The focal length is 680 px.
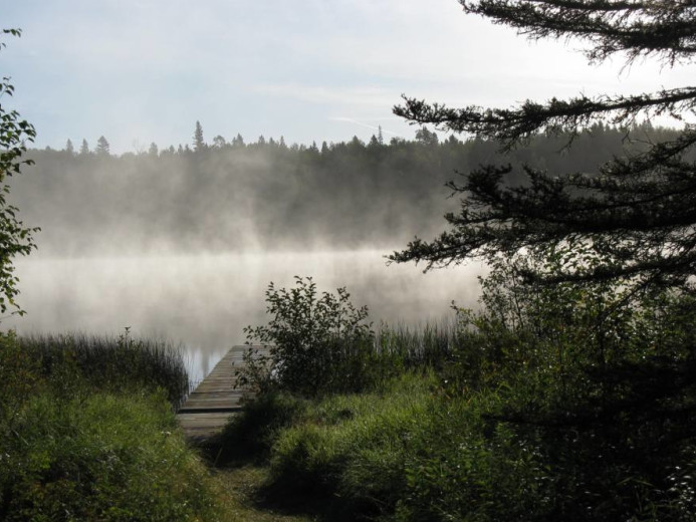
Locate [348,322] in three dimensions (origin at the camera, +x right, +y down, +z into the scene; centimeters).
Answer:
(0, 98, 1080)

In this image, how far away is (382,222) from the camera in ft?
238

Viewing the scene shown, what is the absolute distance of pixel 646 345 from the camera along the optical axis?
5477mm

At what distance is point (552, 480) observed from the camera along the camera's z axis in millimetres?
4247

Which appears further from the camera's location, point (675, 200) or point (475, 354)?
point (475, 354)

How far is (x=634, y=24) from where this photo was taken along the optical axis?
591cm

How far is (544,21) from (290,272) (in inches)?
1325

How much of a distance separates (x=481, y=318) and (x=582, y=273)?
3.19 meters

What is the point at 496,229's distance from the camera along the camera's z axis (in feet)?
16.3

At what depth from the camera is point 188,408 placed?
375 inches

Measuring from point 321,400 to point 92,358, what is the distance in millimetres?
5963

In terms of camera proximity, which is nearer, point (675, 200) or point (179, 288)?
point (675, 200)

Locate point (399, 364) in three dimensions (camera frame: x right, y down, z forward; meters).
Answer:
(0.76, 1.55, 10.13)

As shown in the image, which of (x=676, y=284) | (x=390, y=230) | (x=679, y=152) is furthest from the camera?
(x=390, y=230)

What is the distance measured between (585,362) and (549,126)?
201cm

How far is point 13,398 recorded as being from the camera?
7515 millimetres

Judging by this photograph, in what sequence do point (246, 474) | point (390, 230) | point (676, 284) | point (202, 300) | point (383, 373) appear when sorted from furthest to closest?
point (390, 230) > point (202, 300) > point (383, 373) > point (246, 474) > point (676, 284)

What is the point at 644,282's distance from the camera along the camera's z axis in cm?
473

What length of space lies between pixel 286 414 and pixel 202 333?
1510 centimetres

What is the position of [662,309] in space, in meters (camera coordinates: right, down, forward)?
(2.77, 0.43, 6.03)

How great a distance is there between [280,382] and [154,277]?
37797 mm

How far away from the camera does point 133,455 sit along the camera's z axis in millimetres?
5585

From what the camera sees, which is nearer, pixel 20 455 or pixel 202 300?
pixel 20 455
